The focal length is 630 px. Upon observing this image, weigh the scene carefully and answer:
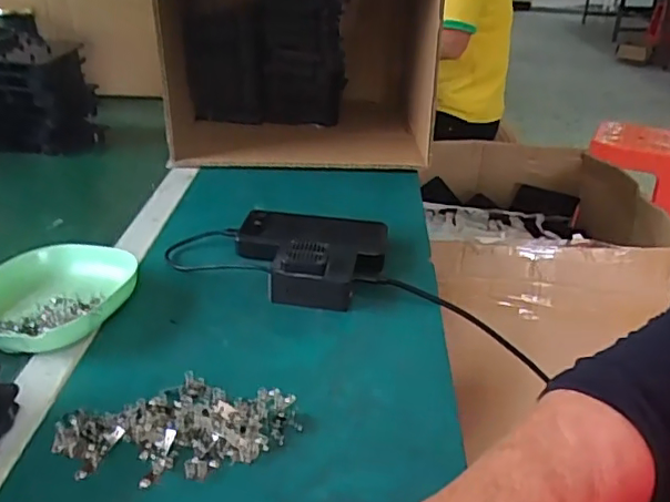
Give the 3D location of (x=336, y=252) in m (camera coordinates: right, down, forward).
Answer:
(0.002, 0.001, 0.626)

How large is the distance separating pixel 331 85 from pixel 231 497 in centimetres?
70.6

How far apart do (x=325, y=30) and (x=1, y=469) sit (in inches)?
29.88

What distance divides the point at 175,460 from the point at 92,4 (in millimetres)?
850

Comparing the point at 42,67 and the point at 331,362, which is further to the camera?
the point at 42,67

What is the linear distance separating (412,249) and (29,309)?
0.38 m

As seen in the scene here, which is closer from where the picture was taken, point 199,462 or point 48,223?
point 199,462

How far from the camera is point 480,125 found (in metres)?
1.65

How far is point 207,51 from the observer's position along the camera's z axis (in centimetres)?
90.2

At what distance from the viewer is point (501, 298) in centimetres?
98.7

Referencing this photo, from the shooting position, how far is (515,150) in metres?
1.38

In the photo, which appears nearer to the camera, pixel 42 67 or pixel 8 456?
pixel 8 456

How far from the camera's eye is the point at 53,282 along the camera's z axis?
590 millimetres

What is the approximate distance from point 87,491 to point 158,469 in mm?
44

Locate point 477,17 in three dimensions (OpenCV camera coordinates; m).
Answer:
(0.357, -0.587, 1.569)

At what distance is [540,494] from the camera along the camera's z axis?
0.829 feet

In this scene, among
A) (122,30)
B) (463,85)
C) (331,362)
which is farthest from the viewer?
(463,85)

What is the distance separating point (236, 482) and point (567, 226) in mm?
1194

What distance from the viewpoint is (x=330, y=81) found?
968 mm

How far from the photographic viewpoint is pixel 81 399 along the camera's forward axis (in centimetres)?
46.5

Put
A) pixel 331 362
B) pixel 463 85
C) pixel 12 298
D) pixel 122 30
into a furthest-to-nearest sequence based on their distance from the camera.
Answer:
pixel 463 85
pixel 122 30
pixel 12 298
pixel 331 362

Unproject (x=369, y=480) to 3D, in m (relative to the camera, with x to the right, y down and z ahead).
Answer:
(0.023, 0.153, 0.418)

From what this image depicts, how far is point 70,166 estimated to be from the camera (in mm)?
880
